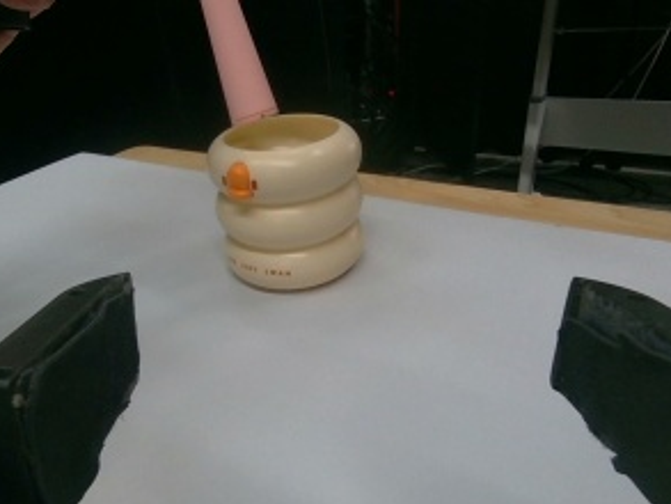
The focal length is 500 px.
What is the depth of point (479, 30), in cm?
149.2
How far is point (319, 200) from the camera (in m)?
0.311
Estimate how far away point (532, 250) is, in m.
0.356
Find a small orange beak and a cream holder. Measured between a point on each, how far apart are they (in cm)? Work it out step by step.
Small orange beak: pixel (239, 184), depth: about 29.7 cm
Cream holder: pixel (282, 161), depth: about 29.3 cm
Gap across the image: about 2.9 cm
Depth gap = 29.7 - 29.3 = 0.4 cm
Total distance = sqrt(gap across the image^2 + depth gap^2) = sqrt(2.9^2 + 0.4^2) = 2.9 cm
